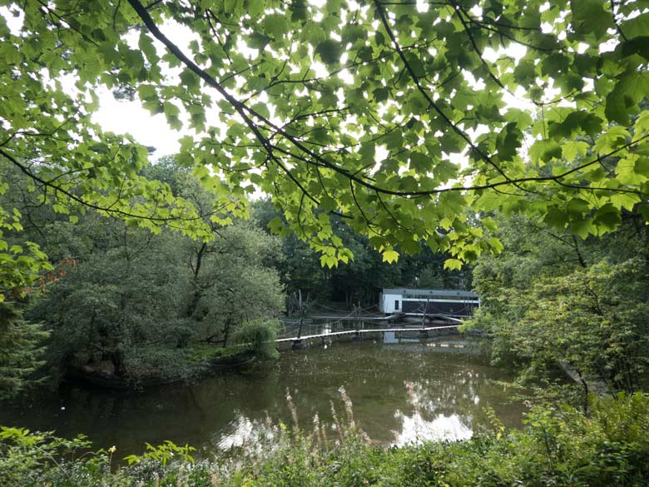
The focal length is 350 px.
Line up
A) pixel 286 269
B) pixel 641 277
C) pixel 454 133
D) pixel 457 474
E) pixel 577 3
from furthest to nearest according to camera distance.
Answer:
pixel 286 269
pixel 641 277
pixel 457 474
pixel 454 133
pixel 577 3

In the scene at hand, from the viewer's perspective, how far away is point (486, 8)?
1.39 meters

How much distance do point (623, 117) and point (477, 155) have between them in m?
0.47

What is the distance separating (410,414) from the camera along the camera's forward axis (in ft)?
28.9

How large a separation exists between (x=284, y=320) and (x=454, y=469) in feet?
54.6

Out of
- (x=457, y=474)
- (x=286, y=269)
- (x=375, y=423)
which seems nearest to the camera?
(x=457, y=474)

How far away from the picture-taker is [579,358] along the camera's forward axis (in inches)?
209

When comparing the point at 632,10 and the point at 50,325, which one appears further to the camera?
the point at 50,325

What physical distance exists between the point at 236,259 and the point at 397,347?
29.8ft

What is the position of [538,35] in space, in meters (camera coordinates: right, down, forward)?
(0.78, -0.76, 1.29)

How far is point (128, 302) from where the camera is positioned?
391 inches

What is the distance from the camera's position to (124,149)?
2971 millimetres

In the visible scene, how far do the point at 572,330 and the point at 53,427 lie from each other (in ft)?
34.8

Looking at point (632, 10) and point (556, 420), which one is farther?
point (556, 420)

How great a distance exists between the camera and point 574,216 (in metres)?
1.50

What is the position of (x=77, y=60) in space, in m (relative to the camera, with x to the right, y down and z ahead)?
(-1.44, -1.07, 2.06)

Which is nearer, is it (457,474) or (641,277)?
(457,474)

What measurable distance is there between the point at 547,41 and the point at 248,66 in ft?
4.29

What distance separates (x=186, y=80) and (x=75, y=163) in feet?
6.06

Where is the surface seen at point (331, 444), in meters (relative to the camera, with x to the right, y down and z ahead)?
(0.14, 3.89, 6.86)

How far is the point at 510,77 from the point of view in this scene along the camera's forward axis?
1660mm

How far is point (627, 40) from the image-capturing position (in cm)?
103

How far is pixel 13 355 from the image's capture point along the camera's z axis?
6.38 m
